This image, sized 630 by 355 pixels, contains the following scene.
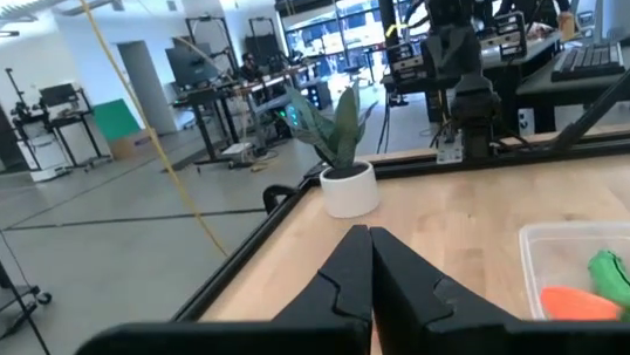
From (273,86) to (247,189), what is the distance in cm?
219.6

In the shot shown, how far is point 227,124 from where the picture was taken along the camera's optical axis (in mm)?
5507

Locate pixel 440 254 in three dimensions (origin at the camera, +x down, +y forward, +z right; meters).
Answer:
(0.103, 0.493, 0.168)

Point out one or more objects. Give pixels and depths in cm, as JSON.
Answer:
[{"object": "container", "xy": [603, 280], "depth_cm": 33.7}]

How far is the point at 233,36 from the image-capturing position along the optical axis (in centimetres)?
555.4

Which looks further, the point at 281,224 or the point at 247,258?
the point at 281,224

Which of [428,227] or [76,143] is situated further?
[76,143]

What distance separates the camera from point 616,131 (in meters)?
0.684

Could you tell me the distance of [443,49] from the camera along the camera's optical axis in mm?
489

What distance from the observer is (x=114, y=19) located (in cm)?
580.4

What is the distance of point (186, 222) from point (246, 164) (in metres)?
1.500

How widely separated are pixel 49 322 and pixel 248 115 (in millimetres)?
3595

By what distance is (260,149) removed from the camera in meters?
5.184

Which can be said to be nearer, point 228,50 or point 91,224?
point 91,224

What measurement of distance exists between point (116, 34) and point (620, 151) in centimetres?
663.2

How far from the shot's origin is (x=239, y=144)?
17.379 feet

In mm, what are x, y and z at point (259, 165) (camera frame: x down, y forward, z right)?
(-140, 4626, -662)

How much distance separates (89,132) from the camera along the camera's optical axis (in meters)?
6.238
